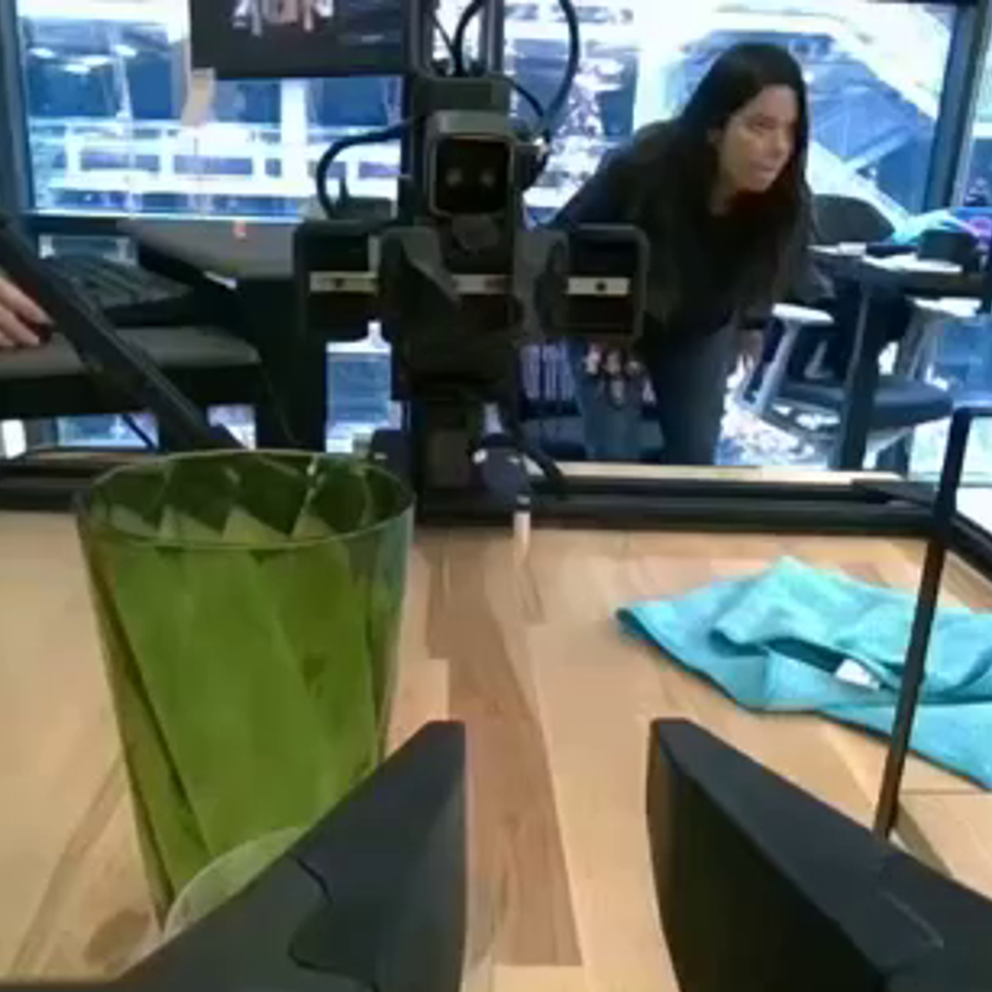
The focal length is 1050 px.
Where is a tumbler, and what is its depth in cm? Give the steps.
Location: (253, 660)
Opposite edges: (114, 703), (400, 646)
Apparent size = sqrt((400 - 114)^2 + (703 - 646)^2) = 292 px
Physical size: about 7.7 cm
Depth = focal length * physical size / apparent size = 1050 * 7.7 / 292 = 27.7 cm
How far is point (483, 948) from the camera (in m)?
0.352
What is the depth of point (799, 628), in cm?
57.0
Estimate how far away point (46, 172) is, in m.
3.449
